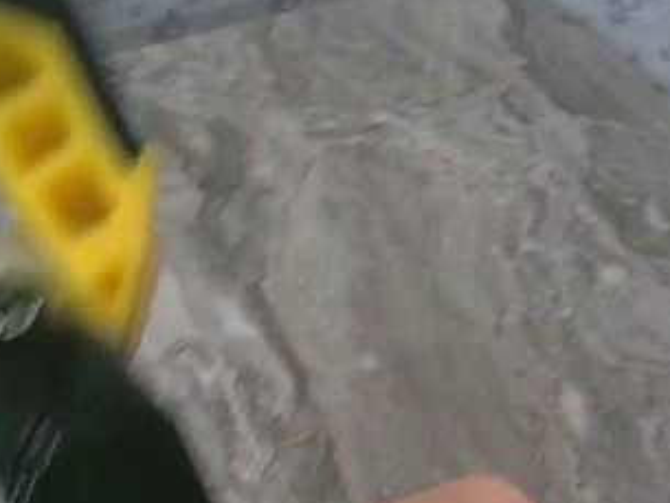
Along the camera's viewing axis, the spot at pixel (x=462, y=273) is 21.2 inches out.
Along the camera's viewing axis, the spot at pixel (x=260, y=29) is 28.7 inches out.
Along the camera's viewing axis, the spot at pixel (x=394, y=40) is 28.7 inches out.
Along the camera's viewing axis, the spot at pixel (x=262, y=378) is 18.5 inches out.
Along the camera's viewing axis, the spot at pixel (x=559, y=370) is 19.2 inches out.
